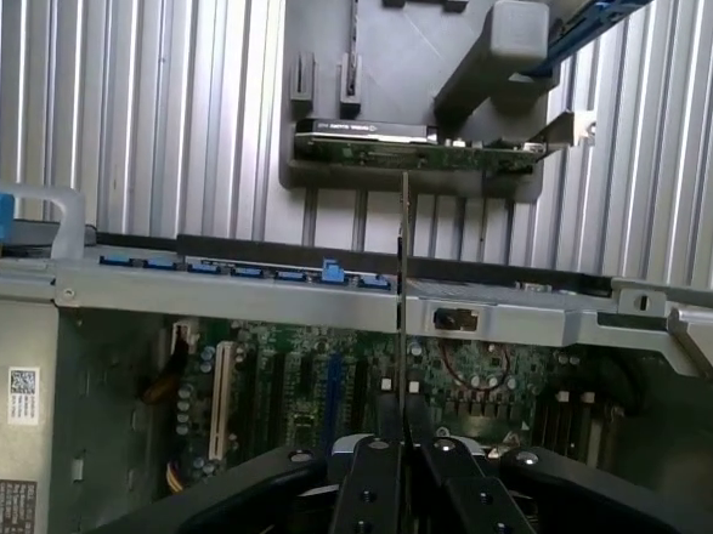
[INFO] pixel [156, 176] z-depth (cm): 36.3
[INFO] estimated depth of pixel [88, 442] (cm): 24.5
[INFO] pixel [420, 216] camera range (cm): 37.6
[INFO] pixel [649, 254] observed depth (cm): 38.6
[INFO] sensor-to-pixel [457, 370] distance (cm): 36.4
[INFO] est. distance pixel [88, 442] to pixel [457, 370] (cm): 24.7
